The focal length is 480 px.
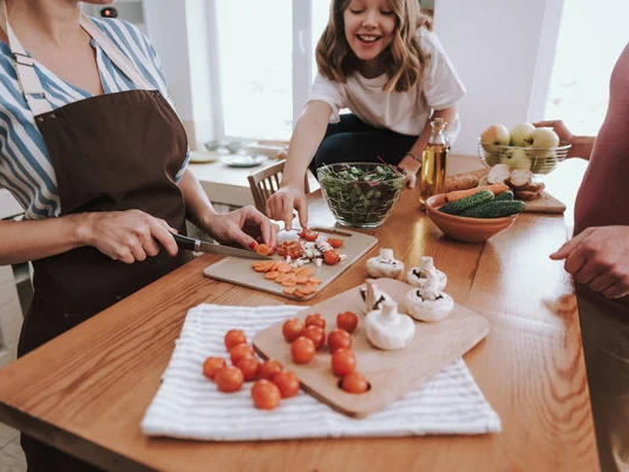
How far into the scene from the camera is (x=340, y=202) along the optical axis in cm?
118

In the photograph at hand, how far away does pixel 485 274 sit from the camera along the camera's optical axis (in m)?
0.97

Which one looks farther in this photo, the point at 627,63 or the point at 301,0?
the point at 301,0

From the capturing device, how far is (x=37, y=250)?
0.87 meters

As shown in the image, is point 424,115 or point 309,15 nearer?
point 424,115

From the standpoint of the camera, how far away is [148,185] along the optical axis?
102 cm

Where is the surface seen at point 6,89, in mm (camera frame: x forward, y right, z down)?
(850, -555, -265)

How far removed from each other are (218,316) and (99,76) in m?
0.61

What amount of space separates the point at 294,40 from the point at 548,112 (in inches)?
55.4

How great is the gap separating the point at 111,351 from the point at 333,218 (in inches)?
28.7

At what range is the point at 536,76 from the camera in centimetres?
223

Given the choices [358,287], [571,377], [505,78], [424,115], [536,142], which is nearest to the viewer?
[571,377]

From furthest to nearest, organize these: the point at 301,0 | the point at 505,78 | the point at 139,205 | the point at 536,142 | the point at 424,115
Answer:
the point at 301,0 → the point at 505,78 → the point at 424,115 → the point at 536,142 → the point at 139,205

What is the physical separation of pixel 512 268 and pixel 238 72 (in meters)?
2.50

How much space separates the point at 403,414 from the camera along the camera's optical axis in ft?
1.89

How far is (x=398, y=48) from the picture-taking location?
1.47 m

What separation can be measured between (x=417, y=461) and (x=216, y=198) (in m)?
2.15

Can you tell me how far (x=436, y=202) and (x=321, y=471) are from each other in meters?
0.81

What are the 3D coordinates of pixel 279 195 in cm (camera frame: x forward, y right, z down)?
(121, -9, -10)

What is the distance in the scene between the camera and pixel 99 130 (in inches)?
37.3

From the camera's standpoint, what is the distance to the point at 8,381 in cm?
64

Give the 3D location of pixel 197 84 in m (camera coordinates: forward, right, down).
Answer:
(2.98, -0.73, -0.95)
